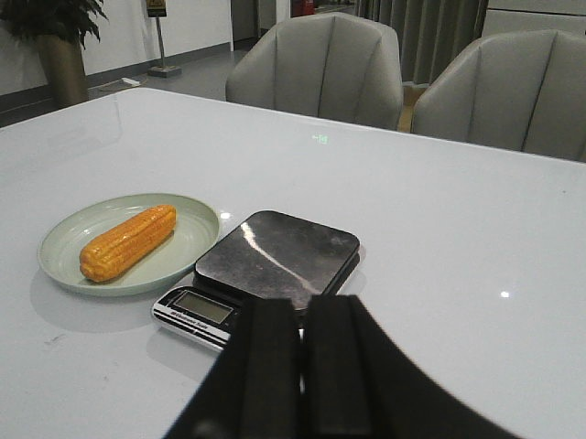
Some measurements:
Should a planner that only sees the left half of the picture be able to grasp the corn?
Yes
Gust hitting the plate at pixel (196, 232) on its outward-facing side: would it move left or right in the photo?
Right
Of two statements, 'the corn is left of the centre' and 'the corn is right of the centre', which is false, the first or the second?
The second
